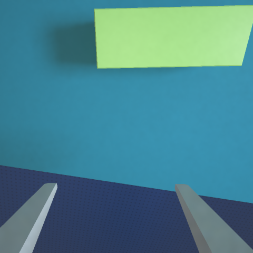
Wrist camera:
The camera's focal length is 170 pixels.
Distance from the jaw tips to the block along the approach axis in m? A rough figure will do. 0.04
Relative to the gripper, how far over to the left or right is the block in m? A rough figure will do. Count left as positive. -0.04
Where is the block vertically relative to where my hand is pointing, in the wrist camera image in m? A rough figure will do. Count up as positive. 0.09
